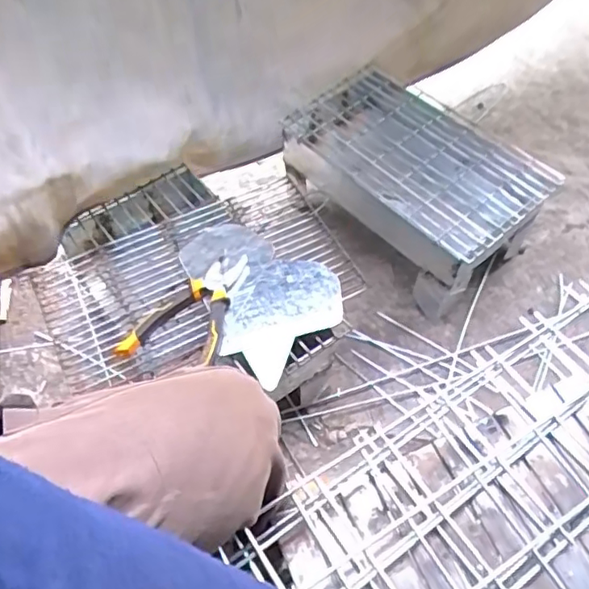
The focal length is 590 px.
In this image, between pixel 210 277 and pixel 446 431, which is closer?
pixel 446 431

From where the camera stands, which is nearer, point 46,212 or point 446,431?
point 446,431

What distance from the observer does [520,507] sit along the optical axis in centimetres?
39.4

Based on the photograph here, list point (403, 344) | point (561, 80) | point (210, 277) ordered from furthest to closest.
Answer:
point (561, 80)
point (403, 344)
point (210, 277)

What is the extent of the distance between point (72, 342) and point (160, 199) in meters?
0.255

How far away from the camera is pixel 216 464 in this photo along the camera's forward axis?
31.2cm

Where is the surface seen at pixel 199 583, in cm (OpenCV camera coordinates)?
(-3.1, 9.5, 19.2)

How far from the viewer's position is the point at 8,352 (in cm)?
89.2

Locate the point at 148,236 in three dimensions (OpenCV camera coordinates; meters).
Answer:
(-0.202, -0.081, 0.808)

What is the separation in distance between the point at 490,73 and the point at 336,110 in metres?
0.576

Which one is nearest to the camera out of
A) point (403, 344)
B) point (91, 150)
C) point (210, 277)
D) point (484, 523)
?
point (484, 523)

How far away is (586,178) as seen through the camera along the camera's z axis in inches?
43.01

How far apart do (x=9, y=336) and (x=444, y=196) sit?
708 mm

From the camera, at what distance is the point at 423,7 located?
0.994m

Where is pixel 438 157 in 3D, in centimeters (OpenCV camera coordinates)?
(22.1, -21.0, 89.9)

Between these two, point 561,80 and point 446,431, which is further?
point 561,80

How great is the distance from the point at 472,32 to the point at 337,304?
68.6cm

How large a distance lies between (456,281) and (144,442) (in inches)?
24.45

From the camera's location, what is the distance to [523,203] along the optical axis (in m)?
0.858

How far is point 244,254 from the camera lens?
75.8 centimetres

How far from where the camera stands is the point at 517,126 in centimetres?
117.9

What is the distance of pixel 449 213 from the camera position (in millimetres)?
838

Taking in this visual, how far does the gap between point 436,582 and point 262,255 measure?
1.561 ft
